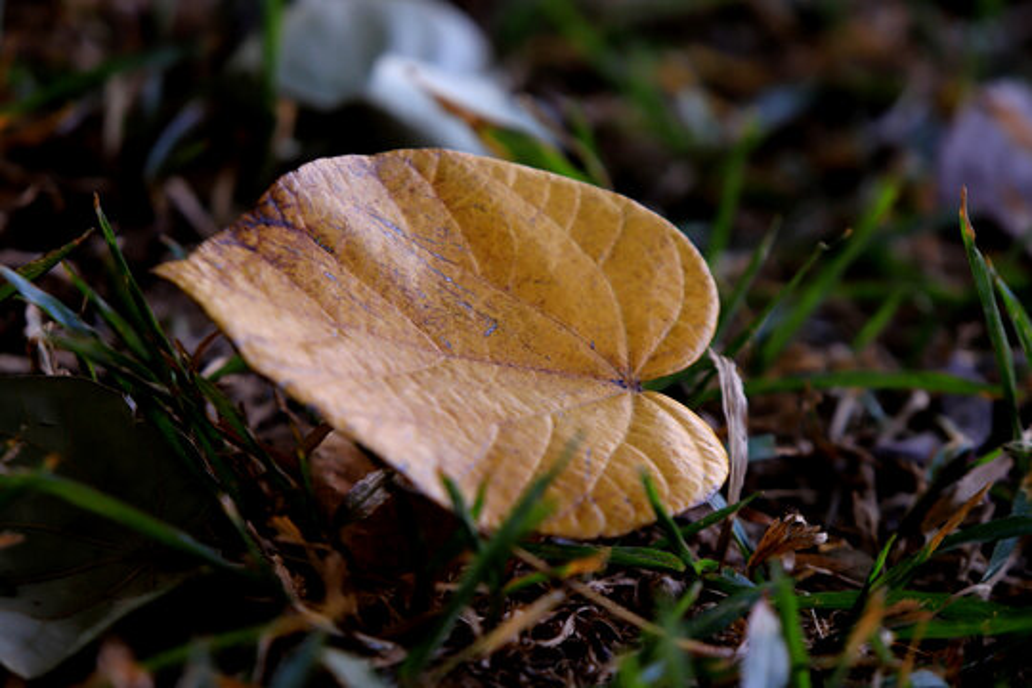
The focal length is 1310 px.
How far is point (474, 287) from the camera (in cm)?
14.3
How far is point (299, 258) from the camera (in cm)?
13.5
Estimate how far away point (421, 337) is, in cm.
13.6
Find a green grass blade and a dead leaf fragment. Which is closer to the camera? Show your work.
Green grass blade: at (868, 383), depth ≈ 17.7 cm
Dead leaf fragment: at (476, 325), depth ≈ 14.0 cm
Comparison: 14.0 < 17.7
Answer: dead leaf fragment
